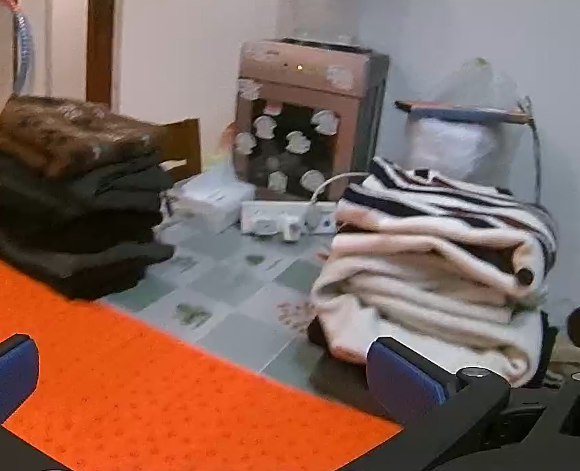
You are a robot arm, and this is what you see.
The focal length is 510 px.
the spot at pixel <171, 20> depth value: 130.8 cm
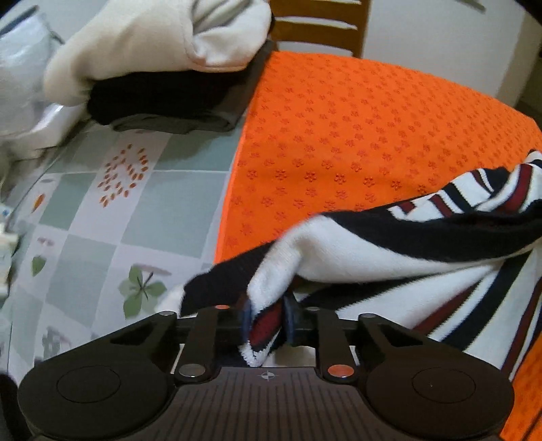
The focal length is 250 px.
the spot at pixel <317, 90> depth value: 30.8 cm
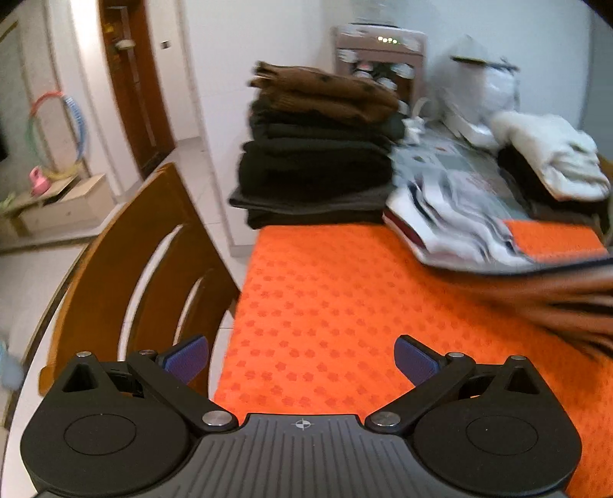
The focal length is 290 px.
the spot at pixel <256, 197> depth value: 46.9 cm
